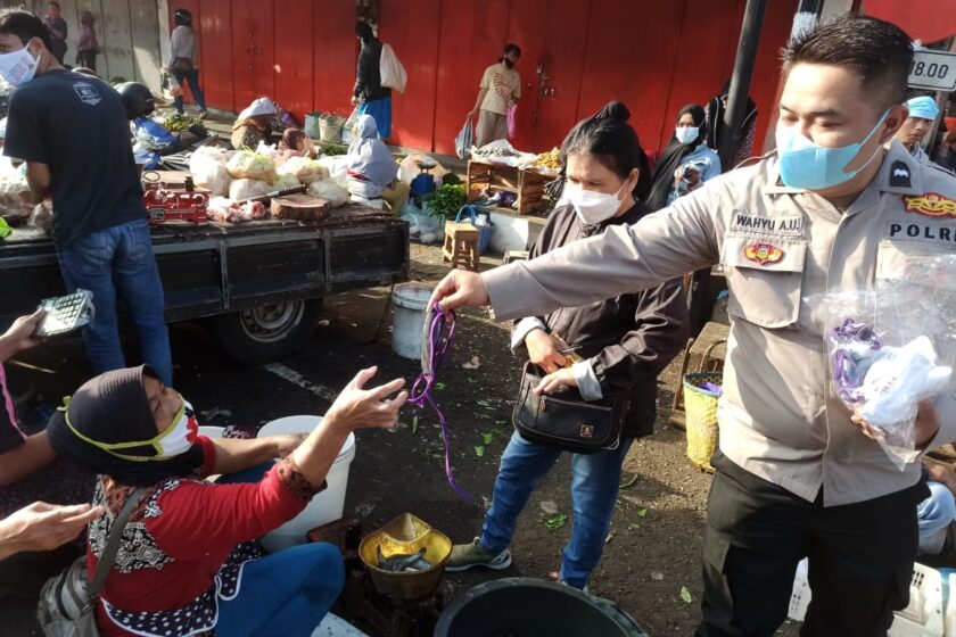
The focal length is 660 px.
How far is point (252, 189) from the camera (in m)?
5.180
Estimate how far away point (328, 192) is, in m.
5.613
